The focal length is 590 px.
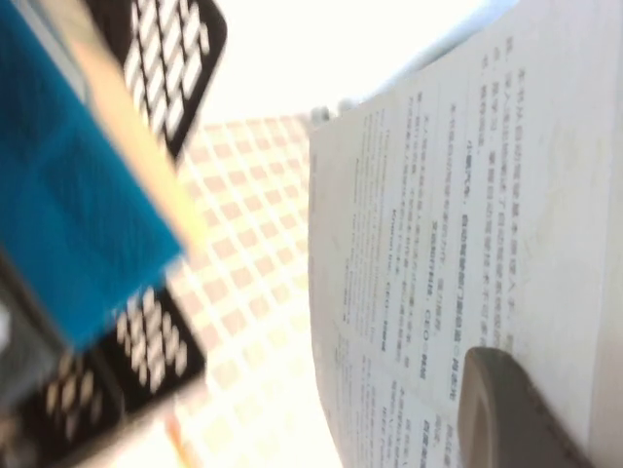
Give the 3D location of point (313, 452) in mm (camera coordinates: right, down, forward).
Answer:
(7, 236, 660)

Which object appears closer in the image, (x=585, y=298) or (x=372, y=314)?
(x=585, y=298)

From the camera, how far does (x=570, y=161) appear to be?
0.322 feet

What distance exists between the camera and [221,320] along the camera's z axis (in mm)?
675

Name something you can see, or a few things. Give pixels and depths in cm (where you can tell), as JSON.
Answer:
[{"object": "stand", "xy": [165, 58], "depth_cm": 43.2}, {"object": "blue book", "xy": [68, 214]}]

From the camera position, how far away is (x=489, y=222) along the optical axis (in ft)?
0.389

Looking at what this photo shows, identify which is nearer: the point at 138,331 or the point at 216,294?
the point at 138,331

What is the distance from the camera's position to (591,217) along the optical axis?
0.093 meters

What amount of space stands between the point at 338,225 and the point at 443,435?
0.085 metres

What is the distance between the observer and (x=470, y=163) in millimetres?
125

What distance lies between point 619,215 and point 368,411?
99 millimetres

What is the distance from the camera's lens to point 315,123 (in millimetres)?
1146

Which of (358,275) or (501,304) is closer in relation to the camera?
(501,304)

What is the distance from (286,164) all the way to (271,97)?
0.381 feet

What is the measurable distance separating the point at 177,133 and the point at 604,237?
15.98 inches

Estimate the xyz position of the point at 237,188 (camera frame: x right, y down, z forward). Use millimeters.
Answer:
(-101, -76, 837)

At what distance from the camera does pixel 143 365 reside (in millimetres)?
474

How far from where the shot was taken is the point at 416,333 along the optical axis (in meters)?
0.143
